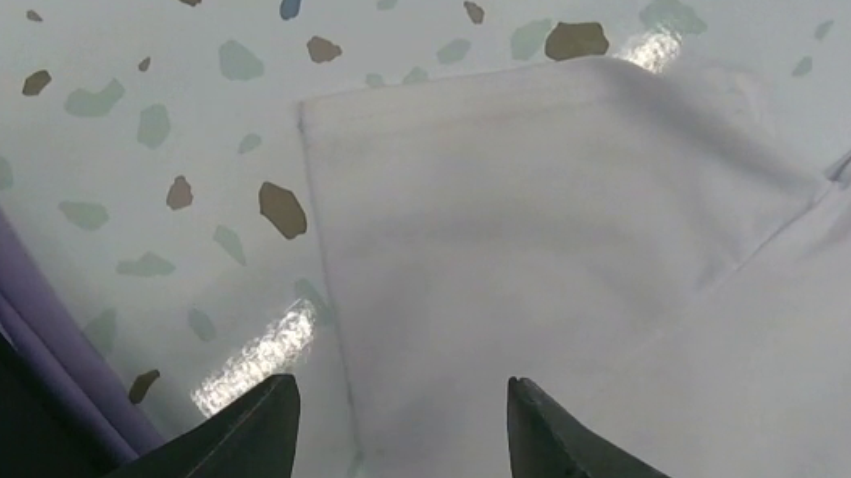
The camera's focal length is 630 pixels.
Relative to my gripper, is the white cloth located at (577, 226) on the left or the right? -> right
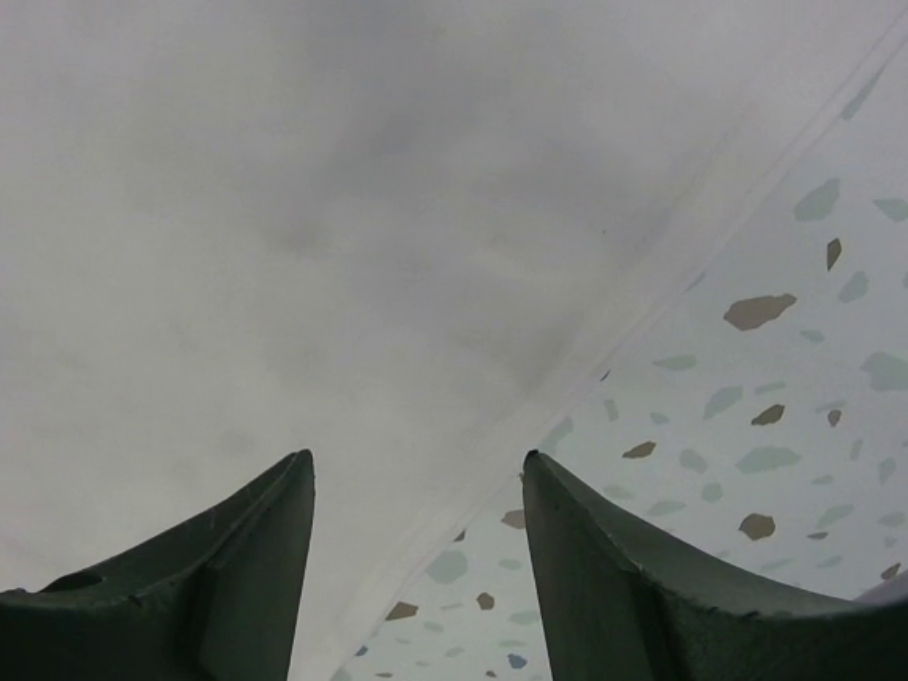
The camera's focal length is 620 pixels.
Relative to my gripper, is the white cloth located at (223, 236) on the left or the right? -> left
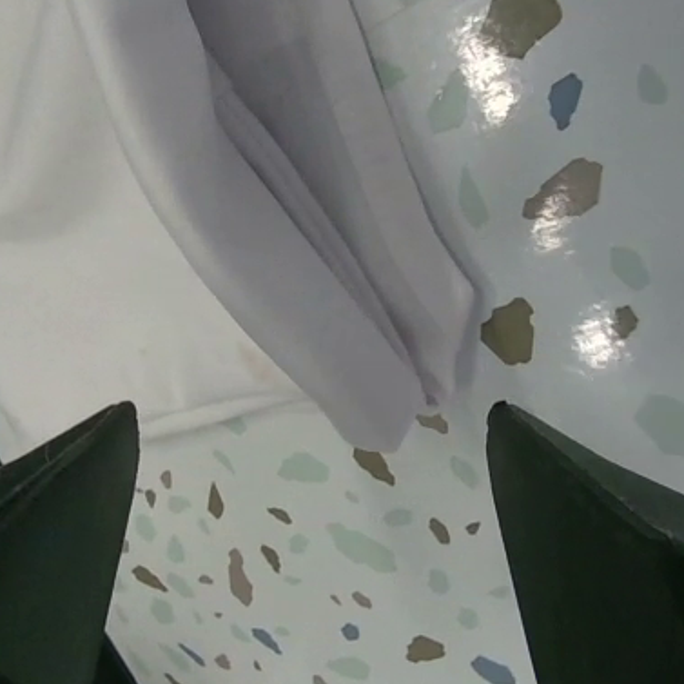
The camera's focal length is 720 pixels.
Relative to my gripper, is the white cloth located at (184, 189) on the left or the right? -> left
